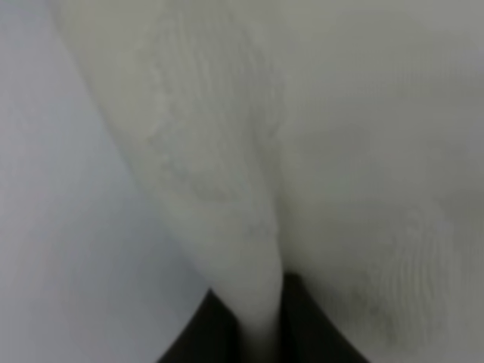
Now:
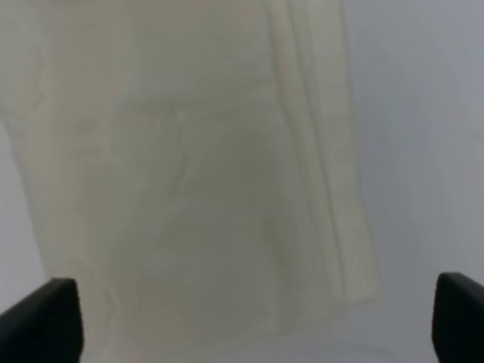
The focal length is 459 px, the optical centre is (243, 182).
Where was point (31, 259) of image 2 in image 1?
[19, 158]
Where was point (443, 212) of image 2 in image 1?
out of view
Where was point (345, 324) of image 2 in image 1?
out of view
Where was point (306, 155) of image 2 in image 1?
out of view
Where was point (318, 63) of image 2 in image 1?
out of view
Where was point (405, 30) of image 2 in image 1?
out of view
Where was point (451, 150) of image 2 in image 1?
out of view
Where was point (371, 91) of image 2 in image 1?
out of view
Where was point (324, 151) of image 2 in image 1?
out of view
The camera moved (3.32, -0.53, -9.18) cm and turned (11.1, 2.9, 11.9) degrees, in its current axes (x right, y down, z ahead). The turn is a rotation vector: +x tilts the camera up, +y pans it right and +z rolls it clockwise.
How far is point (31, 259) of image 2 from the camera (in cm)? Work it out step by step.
Match in image 1: (19, 158)
Lens distortion: small
Without the rotation = (19, 158) rotated by (-11.1, -2.9, -11.9) degrees = (-6, 299)
Disparity in y = 299 - 259 = 40 px
Pixels from centre = 299 - 182 = 117 px
Depth = (focal length * move down - pixels from centre * move ahead) / disparity = (459 * (-0.53) - 117 * (-9.18)) / 40 = (-243.27 - (-1074.06)) / 40 = 830.79 / 40 = 20.8 cm
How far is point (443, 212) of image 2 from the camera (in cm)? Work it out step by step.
Match in image 1: out of view, so can't triangulate
Depth by eye ~ 22.1 cm
